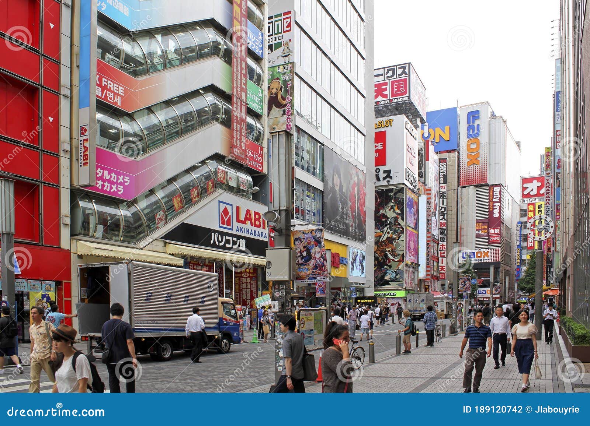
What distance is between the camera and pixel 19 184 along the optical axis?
24.7m

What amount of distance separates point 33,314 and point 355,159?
57863 millimetres

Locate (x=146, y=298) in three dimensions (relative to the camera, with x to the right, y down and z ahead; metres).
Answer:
(-4.74, 2.73, 18.66)

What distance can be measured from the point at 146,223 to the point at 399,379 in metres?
20.4

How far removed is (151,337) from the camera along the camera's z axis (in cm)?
1889

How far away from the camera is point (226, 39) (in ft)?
129

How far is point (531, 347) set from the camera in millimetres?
12156

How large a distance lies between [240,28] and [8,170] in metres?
21.3

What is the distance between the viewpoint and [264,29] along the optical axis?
44375 mm

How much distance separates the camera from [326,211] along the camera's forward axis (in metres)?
56.2

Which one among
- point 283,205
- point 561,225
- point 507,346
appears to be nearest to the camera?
point 283,205

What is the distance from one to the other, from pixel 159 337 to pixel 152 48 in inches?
745

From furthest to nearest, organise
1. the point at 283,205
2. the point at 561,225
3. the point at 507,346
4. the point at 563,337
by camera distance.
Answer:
1. the point at 561,225
2. the point at 563,337
3. the point at 507,346
4. the point at 283,205

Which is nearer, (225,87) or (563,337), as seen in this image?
(563,337)

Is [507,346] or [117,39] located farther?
[117,39]

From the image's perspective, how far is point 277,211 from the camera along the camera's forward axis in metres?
11.8

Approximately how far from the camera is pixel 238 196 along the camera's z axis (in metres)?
39.7

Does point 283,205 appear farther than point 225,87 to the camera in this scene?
No

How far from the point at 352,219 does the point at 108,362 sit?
184 ft

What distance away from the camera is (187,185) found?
1352 inches

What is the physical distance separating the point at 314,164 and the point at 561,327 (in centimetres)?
2781

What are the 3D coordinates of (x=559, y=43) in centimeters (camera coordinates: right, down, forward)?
(2733, -1754, 6047)

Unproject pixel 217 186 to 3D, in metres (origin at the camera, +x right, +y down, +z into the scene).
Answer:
(-4.96, -1.68, 37.56)
